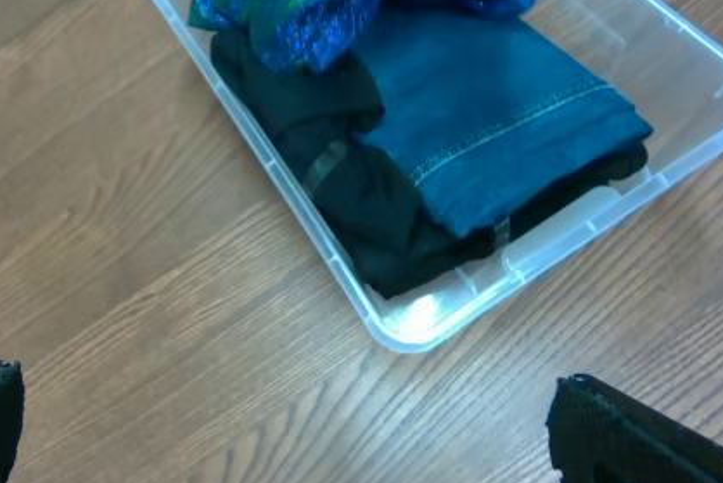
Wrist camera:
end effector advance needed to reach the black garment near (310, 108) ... 31.5 cm
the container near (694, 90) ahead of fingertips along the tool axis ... 28.8 cm
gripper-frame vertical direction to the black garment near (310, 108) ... Down
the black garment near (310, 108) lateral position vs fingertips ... Right 1.4 cm
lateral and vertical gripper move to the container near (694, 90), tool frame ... Right 26.5 cm, down 2.7 cm
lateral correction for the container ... Right 26.5 cm
